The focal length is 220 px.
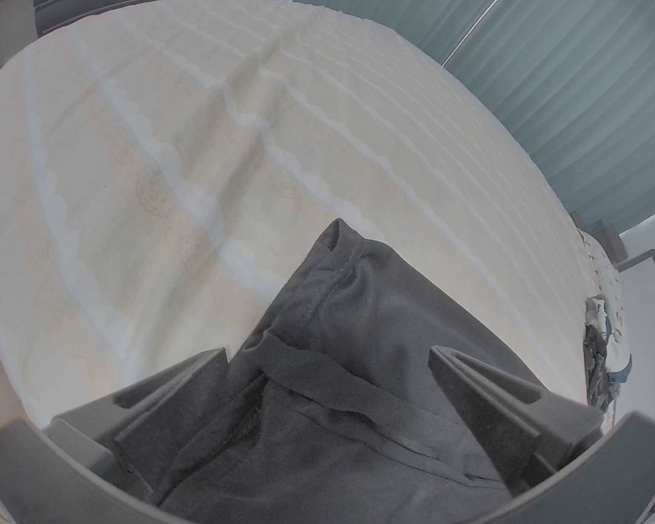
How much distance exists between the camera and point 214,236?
4.36 inches

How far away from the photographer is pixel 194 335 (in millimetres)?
92

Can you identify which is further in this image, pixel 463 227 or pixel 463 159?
pixel 463 159

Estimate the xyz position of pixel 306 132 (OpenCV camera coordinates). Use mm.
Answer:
(-18, -111, 172)

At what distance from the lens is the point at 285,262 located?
0.126 metres

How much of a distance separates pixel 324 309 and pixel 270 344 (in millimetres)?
33

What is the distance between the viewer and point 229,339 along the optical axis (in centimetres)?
10.0

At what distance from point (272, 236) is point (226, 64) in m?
0.210

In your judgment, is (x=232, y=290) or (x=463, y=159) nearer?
(x=232, y=290)

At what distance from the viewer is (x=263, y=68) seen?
184 millimetres

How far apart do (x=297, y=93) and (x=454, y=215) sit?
0.212 metres

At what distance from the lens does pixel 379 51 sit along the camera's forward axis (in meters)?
0.385

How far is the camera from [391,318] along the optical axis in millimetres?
131

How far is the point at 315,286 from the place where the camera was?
0.120m

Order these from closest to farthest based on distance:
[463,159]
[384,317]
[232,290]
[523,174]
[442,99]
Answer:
[232,290], [384,317], [463,159], [442,99], [523,174]

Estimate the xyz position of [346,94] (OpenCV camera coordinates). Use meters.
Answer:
(0.023, -0.203, 0.225)

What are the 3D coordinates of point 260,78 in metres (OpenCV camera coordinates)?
(-0.068, -0.185, 0.175)

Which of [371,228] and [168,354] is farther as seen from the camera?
[371,228]

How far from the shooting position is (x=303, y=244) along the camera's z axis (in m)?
0.134

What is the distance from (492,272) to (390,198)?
0.499 feet

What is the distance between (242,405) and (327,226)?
0.371 feet

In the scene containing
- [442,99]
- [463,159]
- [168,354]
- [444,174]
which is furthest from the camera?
[442,99]

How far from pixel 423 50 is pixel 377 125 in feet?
4.543
